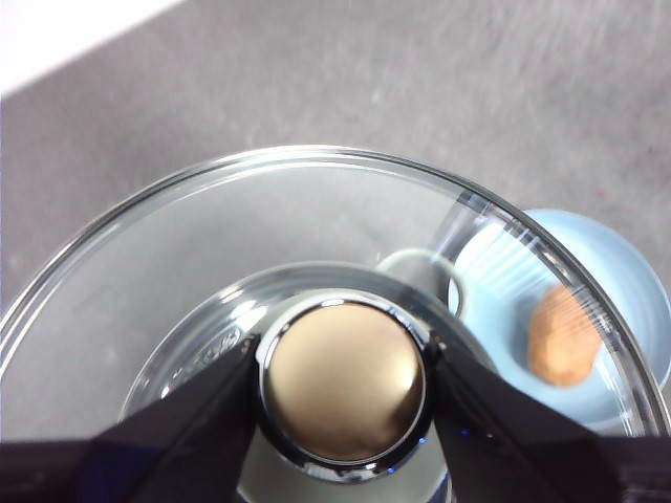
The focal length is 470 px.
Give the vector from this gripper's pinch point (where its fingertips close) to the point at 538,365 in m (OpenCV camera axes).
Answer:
(0.159, 0.065, 0.256)

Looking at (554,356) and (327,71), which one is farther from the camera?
(327,71)

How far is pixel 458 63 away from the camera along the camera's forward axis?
1.936ft

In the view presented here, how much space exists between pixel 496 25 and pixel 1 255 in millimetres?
630

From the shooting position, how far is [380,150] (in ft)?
1.755

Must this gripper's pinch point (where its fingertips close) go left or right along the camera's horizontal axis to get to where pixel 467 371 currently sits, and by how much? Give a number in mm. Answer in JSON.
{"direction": "right", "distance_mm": 27}

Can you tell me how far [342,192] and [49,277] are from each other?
388mm

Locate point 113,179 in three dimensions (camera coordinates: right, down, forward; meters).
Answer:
(-0.247, -0.078, 0.516)

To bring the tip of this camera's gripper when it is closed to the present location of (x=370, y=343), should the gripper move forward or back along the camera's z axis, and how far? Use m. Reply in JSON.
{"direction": "back", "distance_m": 0.026}

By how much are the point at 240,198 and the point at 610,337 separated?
0.401 metres

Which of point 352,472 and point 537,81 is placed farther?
point 537,81

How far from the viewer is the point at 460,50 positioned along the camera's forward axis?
1.964ft

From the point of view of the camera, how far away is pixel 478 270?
0.466 metres

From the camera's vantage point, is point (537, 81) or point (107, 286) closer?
point (107, 286)

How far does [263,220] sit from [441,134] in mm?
226

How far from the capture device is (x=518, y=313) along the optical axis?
449 mm

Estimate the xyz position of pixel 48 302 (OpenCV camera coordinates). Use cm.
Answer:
(-9.8, 1.7, 16.0)

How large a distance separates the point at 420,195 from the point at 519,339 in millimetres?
190

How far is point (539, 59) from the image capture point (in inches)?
23.31

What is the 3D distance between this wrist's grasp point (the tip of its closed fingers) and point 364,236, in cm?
37.1

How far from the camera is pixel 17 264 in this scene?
0.473 meters

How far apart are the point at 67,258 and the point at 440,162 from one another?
431 mm

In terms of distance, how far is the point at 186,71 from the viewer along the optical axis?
1.905 feet

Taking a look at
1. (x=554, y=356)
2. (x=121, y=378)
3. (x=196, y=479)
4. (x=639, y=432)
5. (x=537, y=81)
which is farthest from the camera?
(x=537, y=81)

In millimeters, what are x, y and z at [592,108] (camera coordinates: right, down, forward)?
(292, -168, 560)

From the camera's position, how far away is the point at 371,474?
10.0cm

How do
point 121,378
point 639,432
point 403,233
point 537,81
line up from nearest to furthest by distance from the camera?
point 639,432, point 121,378, point 403,233, point 537,81
